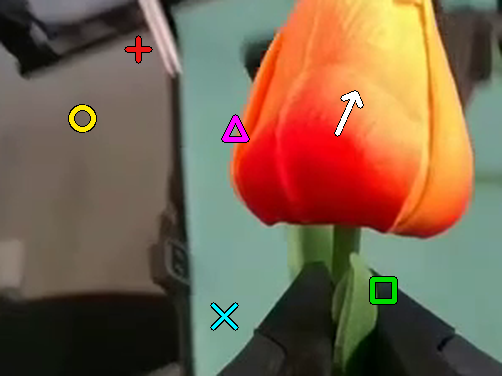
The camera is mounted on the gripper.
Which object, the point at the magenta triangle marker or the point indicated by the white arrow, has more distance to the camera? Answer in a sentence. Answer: Between the point at the magenta triangle marker and the point indicated by the white arrow, the one lying at greater depth is the point at the magenta triangle marker.
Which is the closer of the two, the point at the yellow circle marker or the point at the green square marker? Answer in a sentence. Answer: From the camera's viewpoint, the closer of the point at the yellow circle marker and the point at the green square marker is the point at the green square marker.
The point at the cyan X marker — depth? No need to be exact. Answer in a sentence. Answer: From the lens, the point at the cyan X marker is about 0.6 metres away.
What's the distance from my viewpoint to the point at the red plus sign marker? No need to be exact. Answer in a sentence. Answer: The z-distance from the camera to the point at the red plus sign marker is 2.3 metres.
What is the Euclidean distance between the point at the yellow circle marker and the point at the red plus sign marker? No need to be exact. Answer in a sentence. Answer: The vector from the point at the yellow circle marker to the point at the red plus sign marker has a length of 0.4 metres.
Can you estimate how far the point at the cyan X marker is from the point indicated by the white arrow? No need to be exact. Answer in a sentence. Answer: The point indicated by the white arrow and the point at the cyan X marker sit about 0.5 metres from each other.
